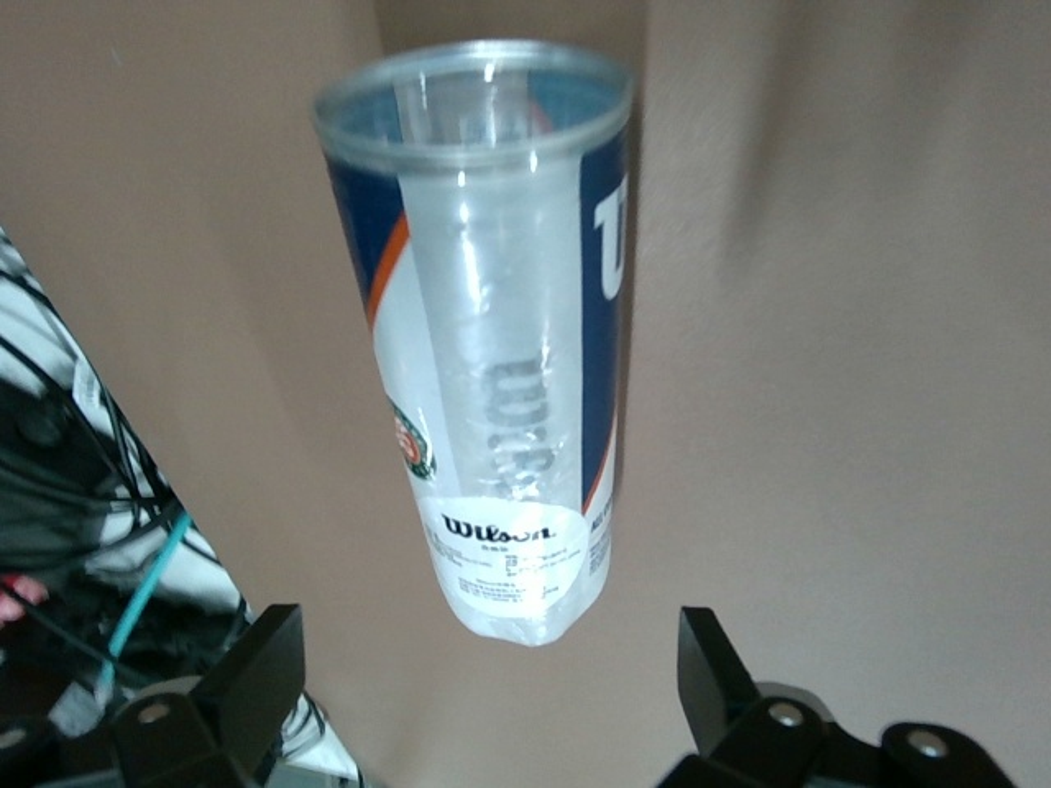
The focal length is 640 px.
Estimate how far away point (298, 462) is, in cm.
32.7
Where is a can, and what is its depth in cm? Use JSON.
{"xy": [477, 155], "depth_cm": 12.0}
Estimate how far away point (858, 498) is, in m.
0.258
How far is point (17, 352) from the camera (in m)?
0.321
